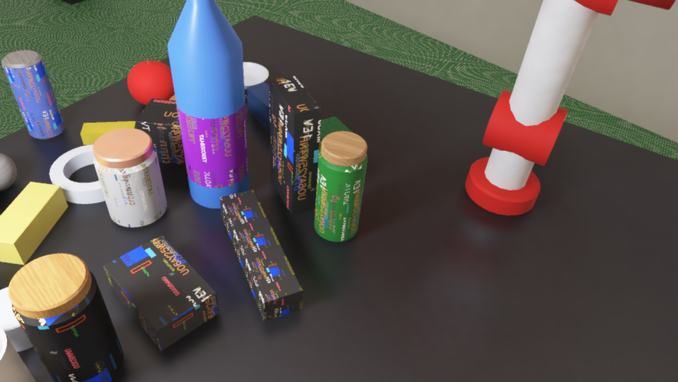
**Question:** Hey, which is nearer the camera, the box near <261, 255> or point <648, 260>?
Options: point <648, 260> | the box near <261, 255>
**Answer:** the box near <261, 255>

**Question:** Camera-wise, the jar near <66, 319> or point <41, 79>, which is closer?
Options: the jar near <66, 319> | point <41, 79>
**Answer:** the jar near <66, 319>

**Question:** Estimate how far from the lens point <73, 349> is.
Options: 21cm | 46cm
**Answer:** 46cm

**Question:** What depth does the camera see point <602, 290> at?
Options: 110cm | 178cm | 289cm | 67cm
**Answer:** 67cm

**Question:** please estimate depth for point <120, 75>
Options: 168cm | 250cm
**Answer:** 250cm

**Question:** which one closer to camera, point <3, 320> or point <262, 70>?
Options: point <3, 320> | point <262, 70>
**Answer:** point <3, 320>

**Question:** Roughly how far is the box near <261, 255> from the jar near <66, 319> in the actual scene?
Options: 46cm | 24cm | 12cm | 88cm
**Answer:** 24cm

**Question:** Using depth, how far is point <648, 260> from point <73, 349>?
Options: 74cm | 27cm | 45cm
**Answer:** 74cm

